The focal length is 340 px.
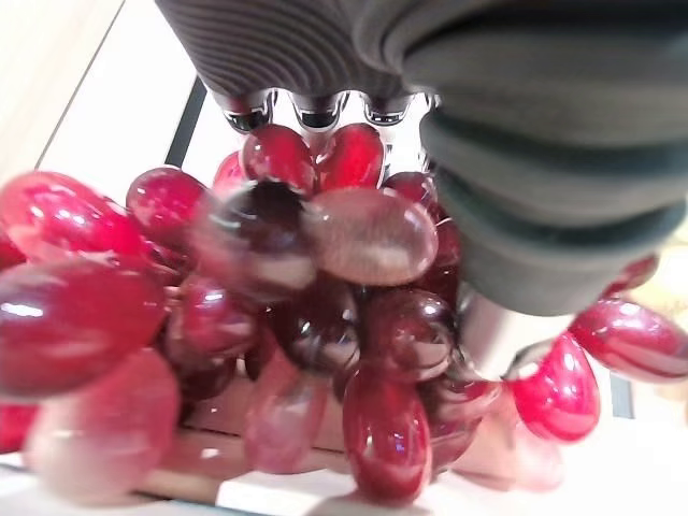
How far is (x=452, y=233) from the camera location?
10.0cm

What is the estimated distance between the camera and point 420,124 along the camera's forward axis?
61mm

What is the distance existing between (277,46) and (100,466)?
9.5cm

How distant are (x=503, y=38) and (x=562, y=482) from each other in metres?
0.12

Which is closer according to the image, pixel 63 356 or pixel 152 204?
pixel 63 356

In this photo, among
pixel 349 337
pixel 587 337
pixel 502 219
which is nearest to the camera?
pixel 502 219

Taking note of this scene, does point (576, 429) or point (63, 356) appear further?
point (576, 429)

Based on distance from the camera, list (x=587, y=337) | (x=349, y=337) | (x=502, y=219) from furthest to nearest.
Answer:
(x=587, y=337) > (x=349, y=337) > (x=502, y=219)

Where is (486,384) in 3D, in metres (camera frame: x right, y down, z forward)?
(0.038, 0.030, 0.095)

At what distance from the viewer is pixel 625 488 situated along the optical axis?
0.10 m

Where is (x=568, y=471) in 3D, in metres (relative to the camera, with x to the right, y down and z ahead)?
(0.070, 0.062, 0.109)

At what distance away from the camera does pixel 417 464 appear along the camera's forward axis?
0.276 feet

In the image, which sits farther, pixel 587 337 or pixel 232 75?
pixel 587 337

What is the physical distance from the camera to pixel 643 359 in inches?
4.37

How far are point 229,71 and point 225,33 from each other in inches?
0.54

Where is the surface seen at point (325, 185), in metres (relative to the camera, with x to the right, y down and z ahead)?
(-0.008, -0.030, 0.107)

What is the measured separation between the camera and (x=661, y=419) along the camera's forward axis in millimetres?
123

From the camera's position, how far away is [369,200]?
76 mm

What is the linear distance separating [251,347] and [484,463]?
0.08 meters

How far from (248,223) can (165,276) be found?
0.03 m

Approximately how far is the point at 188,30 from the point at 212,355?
2.80 inches

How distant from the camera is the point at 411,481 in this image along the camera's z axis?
84 millimetres

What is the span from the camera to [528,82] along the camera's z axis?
4.3cm
